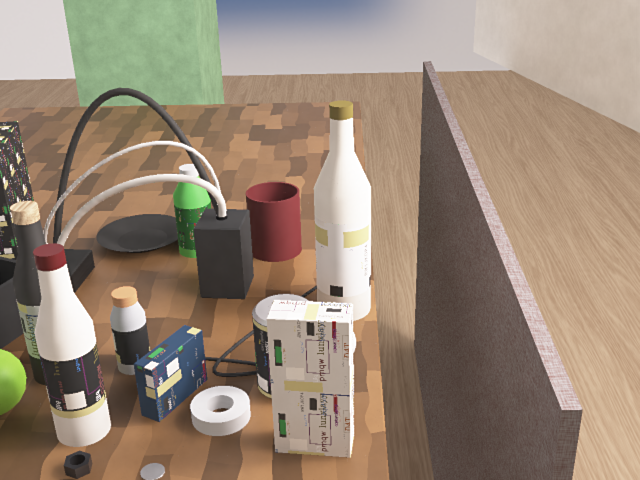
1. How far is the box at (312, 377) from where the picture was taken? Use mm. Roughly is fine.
808
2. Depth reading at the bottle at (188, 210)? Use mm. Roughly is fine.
1245
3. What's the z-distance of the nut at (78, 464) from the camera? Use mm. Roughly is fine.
850
